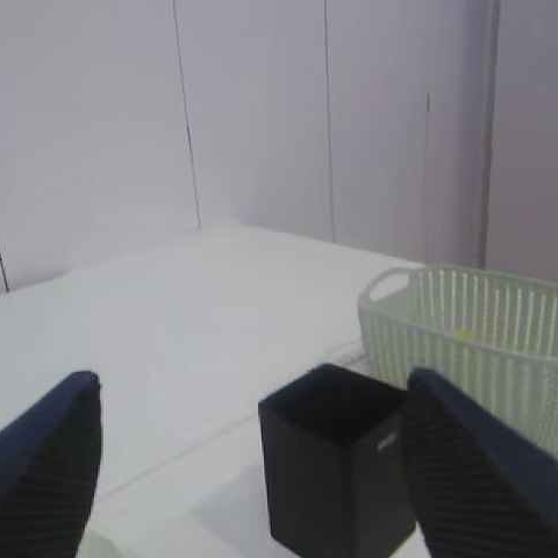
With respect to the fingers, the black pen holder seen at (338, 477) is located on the right.
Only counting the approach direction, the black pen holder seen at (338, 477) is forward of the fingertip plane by 169 millimetres.
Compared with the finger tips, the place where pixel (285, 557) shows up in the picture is lower.
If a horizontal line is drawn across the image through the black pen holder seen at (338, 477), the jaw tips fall above it.
